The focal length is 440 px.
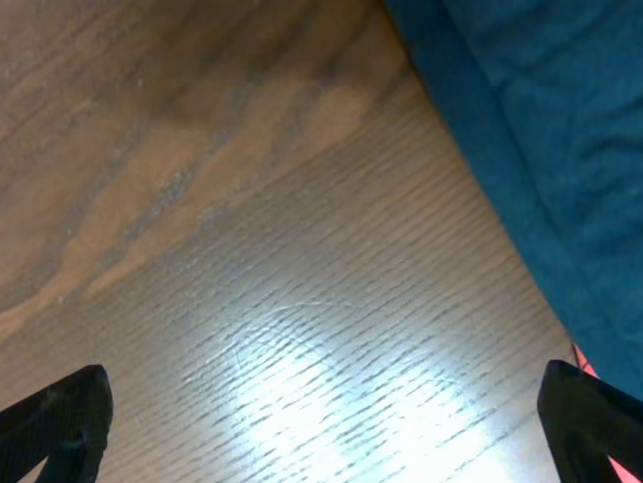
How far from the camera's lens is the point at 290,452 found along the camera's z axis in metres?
0.204

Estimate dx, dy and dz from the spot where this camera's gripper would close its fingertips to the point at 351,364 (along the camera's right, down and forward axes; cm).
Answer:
(1.4, 2.0, 9.9)

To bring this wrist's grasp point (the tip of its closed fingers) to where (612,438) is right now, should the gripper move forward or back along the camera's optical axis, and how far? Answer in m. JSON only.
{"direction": "back", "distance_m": 0.023}

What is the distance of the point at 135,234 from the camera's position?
7.24 inches

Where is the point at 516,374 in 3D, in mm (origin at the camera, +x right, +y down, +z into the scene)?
(88, 60, 195)

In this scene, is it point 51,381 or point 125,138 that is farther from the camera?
point 51,381

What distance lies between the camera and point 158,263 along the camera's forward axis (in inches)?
7.33

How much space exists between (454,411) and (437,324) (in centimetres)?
4.4

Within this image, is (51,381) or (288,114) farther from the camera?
(51,381)

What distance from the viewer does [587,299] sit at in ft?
0.575

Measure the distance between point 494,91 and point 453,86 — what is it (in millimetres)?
15

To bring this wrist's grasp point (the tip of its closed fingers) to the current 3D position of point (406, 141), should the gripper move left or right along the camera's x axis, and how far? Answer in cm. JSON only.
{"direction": "right", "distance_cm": 3.4}

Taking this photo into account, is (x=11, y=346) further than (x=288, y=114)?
Yes

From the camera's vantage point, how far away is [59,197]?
7.12 inches

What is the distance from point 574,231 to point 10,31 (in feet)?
0.767

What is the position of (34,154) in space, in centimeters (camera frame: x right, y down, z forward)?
(-11.8, -3.6, 17.7)

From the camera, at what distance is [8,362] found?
19.7cm

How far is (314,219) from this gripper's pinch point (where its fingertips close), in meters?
0.097

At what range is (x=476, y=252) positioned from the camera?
0.602ft

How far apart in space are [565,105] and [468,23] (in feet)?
0.156

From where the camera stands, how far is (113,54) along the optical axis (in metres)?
0.169

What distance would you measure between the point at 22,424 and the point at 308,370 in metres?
0.136

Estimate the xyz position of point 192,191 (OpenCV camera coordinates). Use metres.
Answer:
(-0.053, -0.021, 0.180)

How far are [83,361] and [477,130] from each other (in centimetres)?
19.6

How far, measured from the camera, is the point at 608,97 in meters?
0.159
